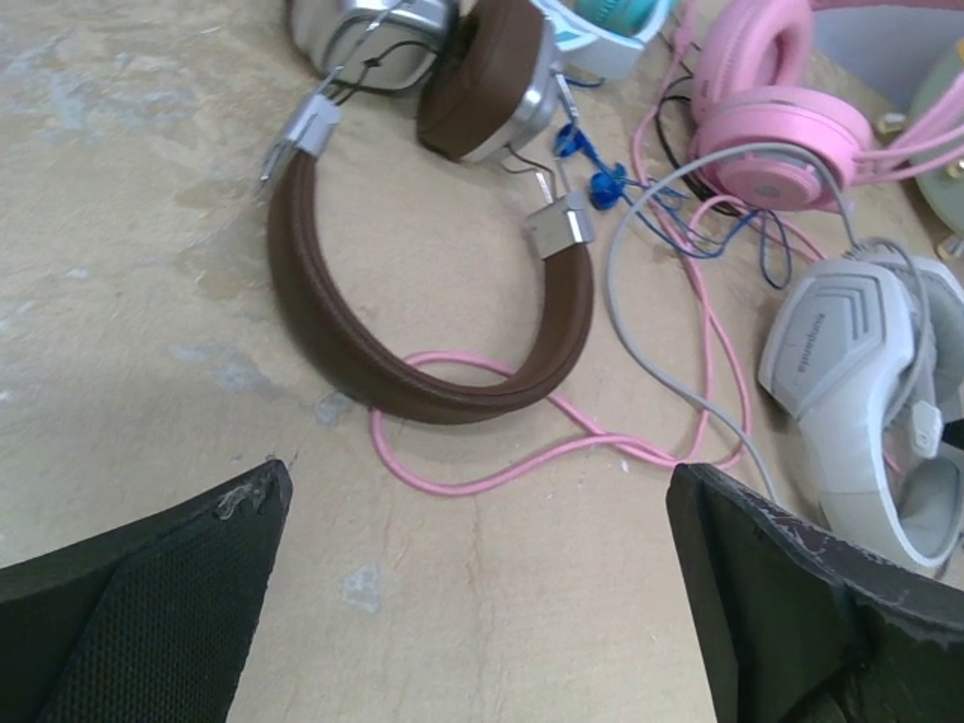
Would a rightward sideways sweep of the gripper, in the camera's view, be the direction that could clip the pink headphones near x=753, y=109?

yes

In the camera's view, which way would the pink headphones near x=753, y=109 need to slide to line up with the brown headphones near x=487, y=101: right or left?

left

